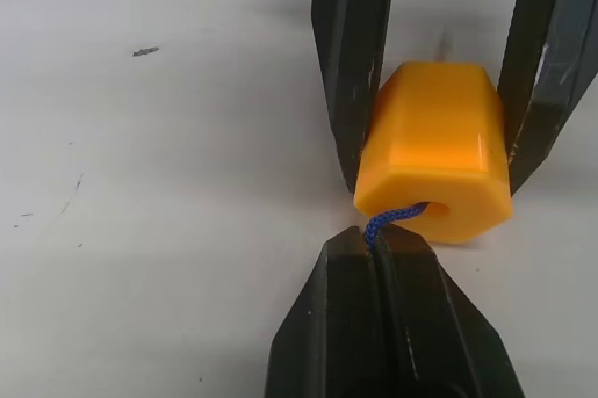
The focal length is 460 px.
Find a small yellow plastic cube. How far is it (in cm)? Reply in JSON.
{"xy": [432, 157], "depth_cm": 8.5}
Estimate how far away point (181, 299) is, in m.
0.099
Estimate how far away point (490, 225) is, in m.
0.094
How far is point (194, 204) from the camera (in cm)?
11.1
